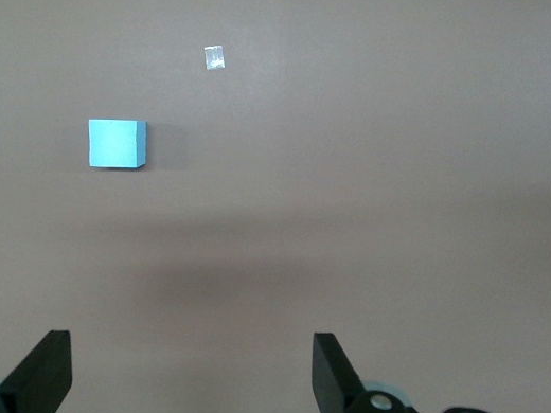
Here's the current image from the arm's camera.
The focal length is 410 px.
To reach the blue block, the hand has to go left.
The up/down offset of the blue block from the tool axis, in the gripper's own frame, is 3.5 inches up.
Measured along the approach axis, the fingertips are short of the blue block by 14.8 inches.
